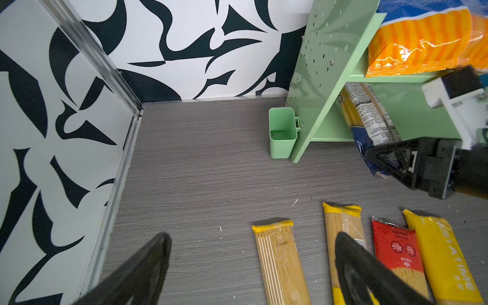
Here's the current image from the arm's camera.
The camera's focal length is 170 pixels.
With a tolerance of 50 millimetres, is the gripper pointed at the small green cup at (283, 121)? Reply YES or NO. NO
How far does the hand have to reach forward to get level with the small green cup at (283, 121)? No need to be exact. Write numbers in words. three hundred sixty-three millimetres
